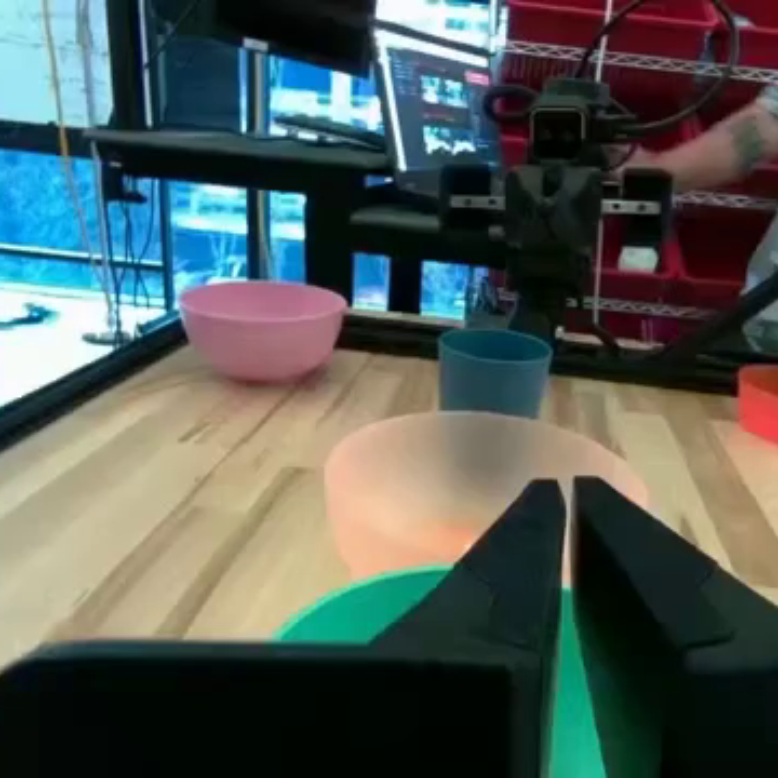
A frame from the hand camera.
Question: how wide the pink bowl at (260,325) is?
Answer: roughly 12.9cm

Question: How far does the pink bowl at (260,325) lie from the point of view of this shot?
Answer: roughly 58.7cm

